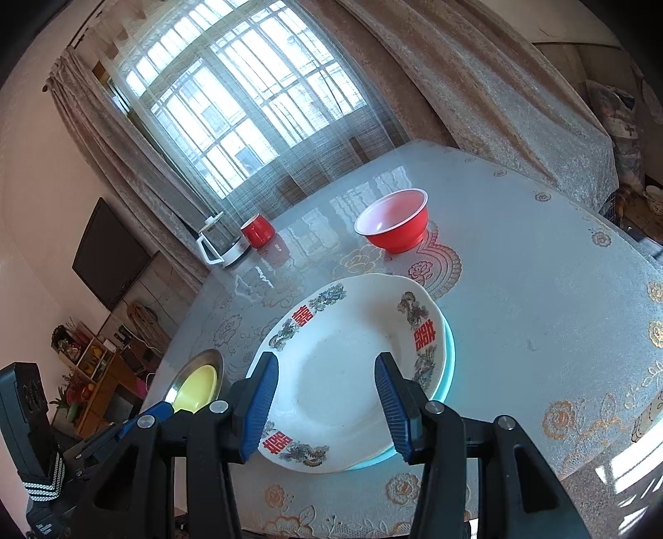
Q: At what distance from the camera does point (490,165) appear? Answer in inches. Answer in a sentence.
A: Point (490,165) lies at roughly 14.8 inches from the camera.
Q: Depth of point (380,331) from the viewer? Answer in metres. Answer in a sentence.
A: Point (380,331) appears at a camera distance of 0.239 metres.
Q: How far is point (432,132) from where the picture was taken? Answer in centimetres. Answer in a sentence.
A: The distance between the lens and point (432,132) is 83.3 centimetres.
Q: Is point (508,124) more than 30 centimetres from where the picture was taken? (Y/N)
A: Y
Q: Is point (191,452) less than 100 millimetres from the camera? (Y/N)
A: Y
